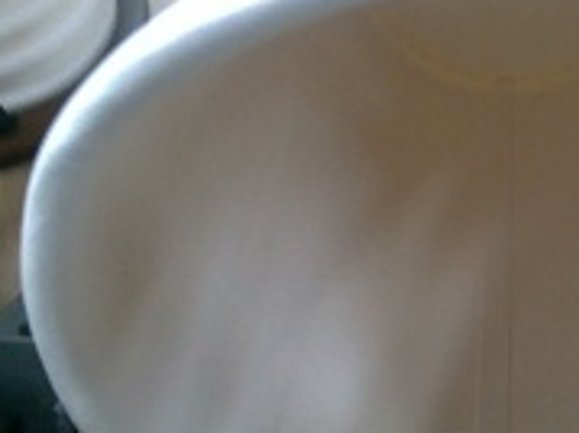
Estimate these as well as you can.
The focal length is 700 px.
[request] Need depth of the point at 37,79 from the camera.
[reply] 20.2 centimeters
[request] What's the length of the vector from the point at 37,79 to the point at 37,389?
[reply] 15.1 centimeters
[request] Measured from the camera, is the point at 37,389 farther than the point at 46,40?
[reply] no
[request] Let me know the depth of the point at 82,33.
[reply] 20.5 centimeters
